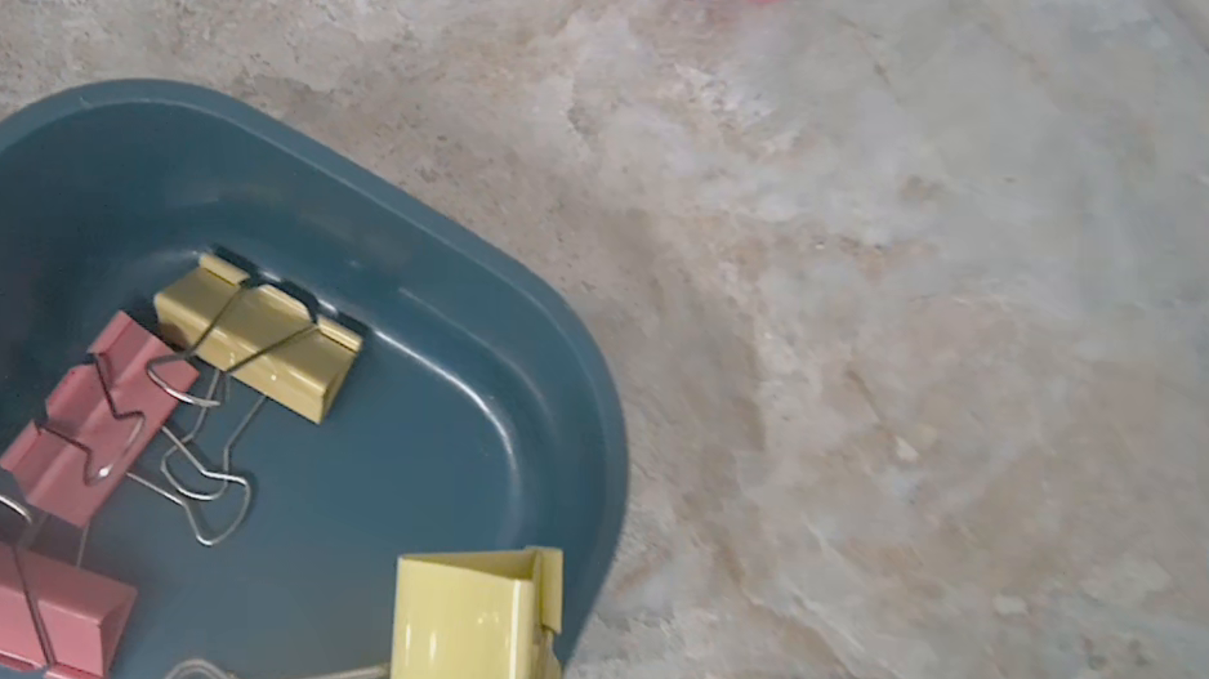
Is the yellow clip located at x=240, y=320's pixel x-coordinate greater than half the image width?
no
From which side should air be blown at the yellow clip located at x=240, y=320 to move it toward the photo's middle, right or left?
left
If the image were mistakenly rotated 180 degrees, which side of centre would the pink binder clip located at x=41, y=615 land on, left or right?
right
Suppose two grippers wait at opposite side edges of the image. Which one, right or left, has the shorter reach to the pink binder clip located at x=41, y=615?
left
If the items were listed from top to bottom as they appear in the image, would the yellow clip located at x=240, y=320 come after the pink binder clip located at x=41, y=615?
no
